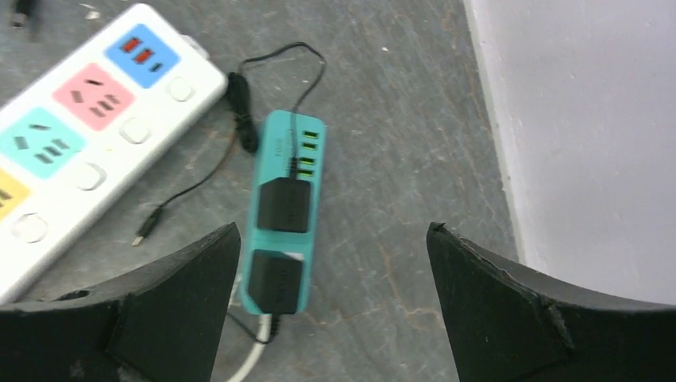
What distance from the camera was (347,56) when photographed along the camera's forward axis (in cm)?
33.1

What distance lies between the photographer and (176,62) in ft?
0.79

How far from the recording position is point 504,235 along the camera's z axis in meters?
0.41

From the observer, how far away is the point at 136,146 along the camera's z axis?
229mm

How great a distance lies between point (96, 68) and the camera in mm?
222

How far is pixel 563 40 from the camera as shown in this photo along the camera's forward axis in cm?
34.4

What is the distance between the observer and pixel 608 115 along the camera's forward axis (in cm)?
32.4

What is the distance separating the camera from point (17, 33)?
0.756 feet

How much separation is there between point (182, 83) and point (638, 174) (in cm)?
39.9

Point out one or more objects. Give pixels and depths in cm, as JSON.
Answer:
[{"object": "teal plastic power strip", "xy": [275, 135], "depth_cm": 26.9}, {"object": "grey stone-patterned table", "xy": [399, 119], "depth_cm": 35.2}, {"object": "black square plug adapter", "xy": [282, 205], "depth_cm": 21.8}]

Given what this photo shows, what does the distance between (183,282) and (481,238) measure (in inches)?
14.24

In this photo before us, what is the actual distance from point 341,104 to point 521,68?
0.22 m

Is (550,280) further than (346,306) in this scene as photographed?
No

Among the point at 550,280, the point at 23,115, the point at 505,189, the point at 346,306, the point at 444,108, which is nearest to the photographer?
the point at 550,280

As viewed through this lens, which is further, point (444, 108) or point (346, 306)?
point (444, 108)

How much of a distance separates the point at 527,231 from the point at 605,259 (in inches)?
3.21

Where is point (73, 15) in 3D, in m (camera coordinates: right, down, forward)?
(-0.187, -0.126, 0.243)

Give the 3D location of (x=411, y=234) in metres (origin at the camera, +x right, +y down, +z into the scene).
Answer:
(0.077, 0.043, 0.352)
